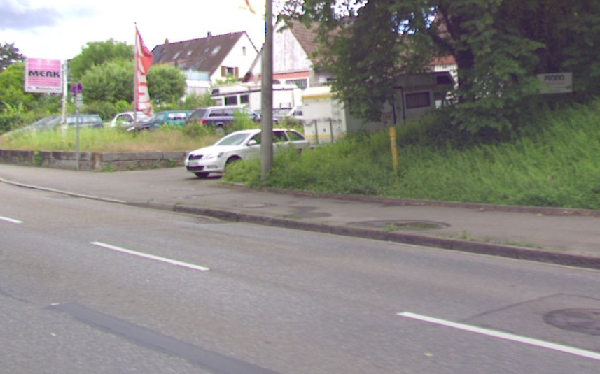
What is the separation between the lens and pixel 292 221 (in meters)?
12.0

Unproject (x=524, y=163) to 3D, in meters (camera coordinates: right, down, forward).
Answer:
(4.68, -0.44, 14.07)

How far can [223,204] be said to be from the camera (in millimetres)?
14797

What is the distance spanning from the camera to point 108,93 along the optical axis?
180 ft

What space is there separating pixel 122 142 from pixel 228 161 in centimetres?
956

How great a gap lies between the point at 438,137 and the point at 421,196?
13.7 ft

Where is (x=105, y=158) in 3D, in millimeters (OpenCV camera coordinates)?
(-6963, -1092, 26985)

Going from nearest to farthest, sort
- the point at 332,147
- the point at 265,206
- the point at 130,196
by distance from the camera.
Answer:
the point at 265,206, the point at 130,196, the point at 332,147

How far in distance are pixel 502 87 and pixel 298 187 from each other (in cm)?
538

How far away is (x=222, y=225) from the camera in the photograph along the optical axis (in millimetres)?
12407

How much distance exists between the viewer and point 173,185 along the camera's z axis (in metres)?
20.8

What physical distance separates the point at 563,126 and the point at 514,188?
2420 millimetres

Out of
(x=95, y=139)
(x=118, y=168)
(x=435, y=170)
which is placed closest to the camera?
(x=435, y=170)

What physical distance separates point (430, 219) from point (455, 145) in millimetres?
5730

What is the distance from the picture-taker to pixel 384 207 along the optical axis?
1347 cm

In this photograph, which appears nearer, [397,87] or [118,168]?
[397,87]

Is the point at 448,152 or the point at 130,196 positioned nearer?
the point at 448,152

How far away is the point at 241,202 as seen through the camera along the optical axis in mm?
15154

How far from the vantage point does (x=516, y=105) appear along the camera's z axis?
49.1ft

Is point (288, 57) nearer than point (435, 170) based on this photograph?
No

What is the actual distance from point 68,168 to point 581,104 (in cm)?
2004

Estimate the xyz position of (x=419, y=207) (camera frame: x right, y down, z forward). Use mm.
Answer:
(2281, 389, 13165)

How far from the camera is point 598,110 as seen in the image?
15821 millimetres
